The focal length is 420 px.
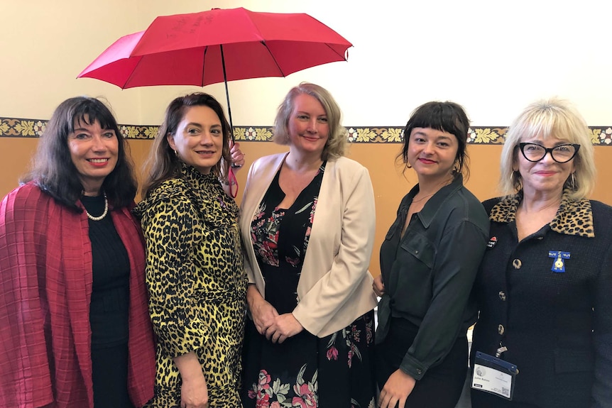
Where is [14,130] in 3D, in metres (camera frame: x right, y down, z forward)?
(-1.71, -0.43, 2.49)

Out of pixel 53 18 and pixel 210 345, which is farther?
pixel 53 18

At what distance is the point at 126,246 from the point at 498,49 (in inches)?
86.4

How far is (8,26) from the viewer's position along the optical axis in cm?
241

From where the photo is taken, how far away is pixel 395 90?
2.59 meters

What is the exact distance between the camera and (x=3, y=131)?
2.45 m

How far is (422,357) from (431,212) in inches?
17.8

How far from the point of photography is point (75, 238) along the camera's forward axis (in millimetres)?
1242

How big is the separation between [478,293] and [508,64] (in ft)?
5.14

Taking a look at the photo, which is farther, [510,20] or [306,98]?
[510,20]

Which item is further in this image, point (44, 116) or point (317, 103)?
point (44, 116)

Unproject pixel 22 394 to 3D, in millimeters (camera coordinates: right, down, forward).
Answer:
(-782, 527, 1168)

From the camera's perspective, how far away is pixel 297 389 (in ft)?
4.85

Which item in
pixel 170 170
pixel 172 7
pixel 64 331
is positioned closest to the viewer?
pixel 64 331

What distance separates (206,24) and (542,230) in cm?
118

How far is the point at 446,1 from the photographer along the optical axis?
2.43m

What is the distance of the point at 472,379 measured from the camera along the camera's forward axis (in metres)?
1.35

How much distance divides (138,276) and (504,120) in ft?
6.94

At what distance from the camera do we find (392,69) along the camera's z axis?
2.58m

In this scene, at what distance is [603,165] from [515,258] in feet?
4.77

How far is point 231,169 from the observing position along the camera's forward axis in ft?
5.52

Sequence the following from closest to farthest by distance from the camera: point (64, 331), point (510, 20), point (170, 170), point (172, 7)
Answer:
point (64, 331) < point (170, 170) < point (510, 20) < point (172, 7)

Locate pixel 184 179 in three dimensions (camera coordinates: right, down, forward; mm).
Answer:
(-397, -82, 1390)
